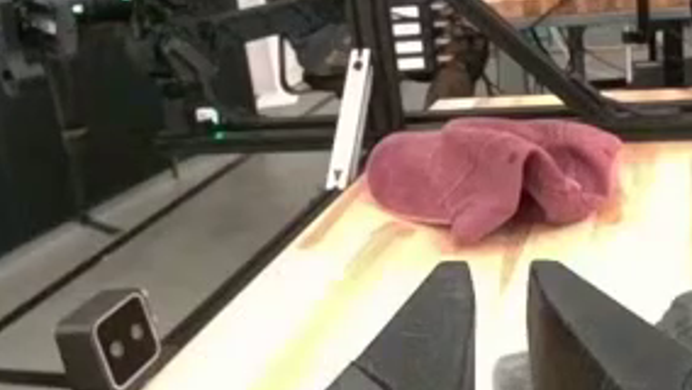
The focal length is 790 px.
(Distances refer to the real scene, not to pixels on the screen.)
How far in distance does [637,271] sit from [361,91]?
1.187 ft

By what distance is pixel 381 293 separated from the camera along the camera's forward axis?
0.53m

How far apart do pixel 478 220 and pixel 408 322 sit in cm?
48.2

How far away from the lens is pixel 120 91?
326.8 cm

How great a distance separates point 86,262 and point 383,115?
220.6cm

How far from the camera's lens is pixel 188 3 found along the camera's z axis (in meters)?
0.88

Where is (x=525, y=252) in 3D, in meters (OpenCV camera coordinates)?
(0.126, 0.040, 0.548)

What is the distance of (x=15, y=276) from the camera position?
2.75 metres

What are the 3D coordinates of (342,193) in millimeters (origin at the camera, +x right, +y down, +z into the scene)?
(-1, -2, 710)

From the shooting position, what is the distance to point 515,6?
5.444 feet

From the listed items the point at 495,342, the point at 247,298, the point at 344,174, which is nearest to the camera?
the point at 495,342

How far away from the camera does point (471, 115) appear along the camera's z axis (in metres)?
0.83

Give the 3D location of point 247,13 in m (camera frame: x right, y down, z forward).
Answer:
(-0.112, -0.212, 0.938)

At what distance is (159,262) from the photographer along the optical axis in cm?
268.2

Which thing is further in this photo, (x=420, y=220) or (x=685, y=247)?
(x=420, y=220)

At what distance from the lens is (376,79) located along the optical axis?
0.79 metres

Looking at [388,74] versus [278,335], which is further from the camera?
[388,74]

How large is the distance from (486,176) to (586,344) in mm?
494

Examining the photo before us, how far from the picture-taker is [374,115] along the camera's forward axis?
0.80 meters

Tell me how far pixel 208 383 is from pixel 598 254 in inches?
10.36

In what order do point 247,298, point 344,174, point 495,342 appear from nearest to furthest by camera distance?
point 495,342 → point 247,298 → point 344,174

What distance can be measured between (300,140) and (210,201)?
7.608ft

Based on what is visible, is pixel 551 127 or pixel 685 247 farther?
pixel 551 127
